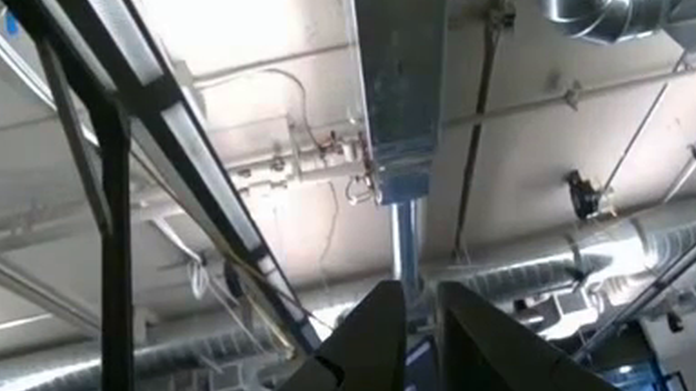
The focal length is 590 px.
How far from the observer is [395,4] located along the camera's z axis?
169.9 cm

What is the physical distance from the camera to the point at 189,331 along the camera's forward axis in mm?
4320

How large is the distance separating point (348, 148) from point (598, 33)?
47.82 inches

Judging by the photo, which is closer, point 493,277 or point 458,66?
point 458,66

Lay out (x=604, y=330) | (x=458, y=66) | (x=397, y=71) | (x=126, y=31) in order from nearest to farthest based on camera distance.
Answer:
(x=126, y=31) < (x=397, y=71) < (x=458, y=66) < (x=604, y=330)

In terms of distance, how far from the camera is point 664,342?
5.103m

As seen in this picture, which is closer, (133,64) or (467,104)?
(133,64)

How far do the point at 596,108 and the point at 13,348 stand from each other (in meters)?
3.999

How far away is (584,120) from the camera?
3112 mm

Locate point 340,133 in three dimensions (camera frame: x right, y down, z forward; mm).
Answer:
(-30, -282, 2706)

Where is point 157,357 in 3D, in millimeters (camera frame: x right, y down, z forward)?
(-1408, 1199, 4396)

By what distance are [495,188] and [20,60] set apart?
8.442ft

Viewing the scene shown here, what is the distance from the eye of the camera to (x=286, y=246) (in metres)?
3.602

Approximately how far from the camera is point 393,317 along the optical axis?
88mm

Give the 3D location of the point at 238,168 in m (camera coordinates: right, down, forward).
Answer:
(-0.507, -0.127, 2.787)

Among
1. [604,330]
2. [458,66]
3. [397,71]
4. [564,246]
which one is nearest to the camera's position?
[397,71]

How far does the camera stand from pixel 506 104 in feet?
9.542

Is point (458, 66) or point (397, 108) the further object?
point (458, 66)

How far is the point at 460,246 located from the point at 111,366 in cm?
362.4

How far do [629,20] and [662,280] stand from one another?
119.41 inches

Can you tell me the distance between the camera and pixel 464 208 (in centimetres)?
371.8

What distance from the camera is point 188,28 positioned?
2.016 metres

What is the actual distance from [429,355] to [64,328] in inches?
132.42
